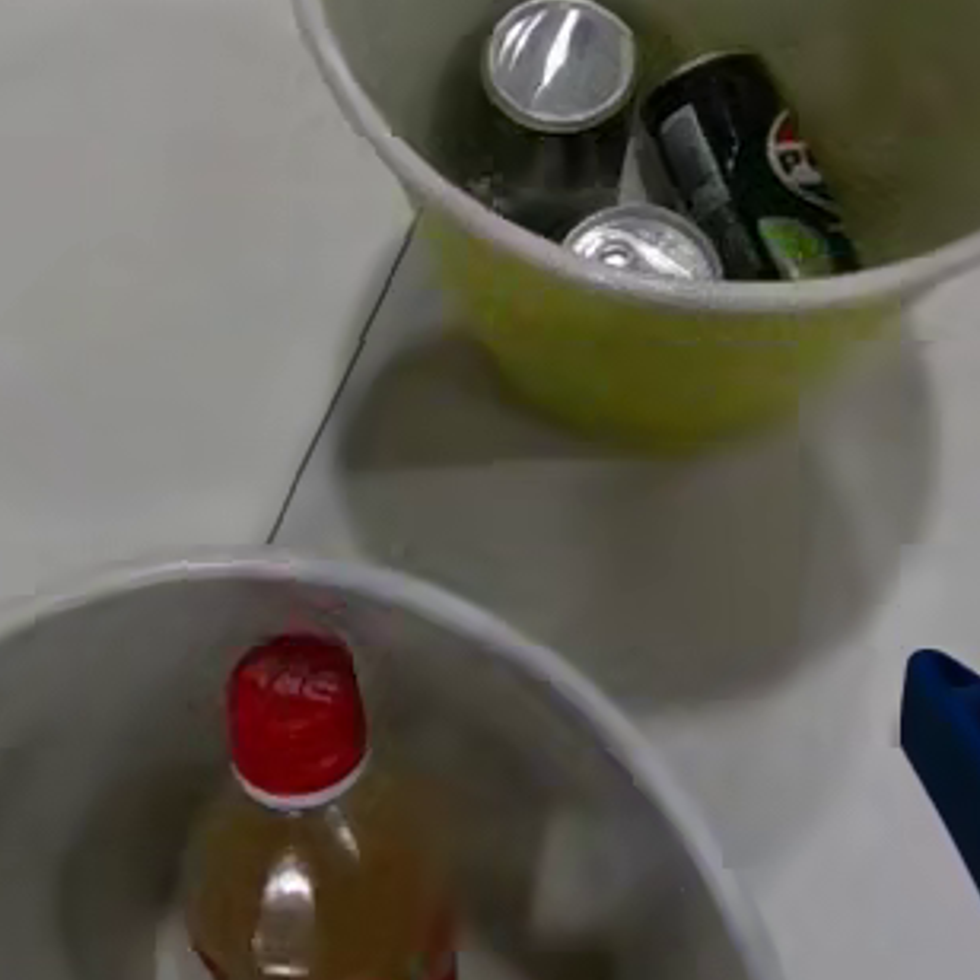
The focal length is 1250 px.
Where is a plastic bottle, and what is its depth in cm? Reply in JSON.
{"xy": [332, 978], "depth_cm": 29.7}
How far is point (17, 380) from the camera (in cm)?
51.1
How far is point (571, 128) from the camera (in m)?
0.416
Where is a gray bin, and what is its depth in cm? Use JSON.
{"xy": [695, 914], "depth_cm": 24.6}
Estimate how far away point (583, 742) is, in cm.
26.3
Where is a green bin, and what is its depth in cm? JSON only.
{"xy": [637, 361], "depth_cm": 33.3}
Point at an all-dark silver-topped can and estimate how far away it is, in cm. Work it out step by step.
Location: (552, 71)
Edges: (494, 111), (627, 121)
Apparent size = sqrt((627 - 494)^2 + (121 - 111)^2) = 133 px
Actual size ≈ 4.5 cm
Distance from the camera = focal length * actual size / apparent size = 1250 * 4.5 / 133 = 42.3 cm
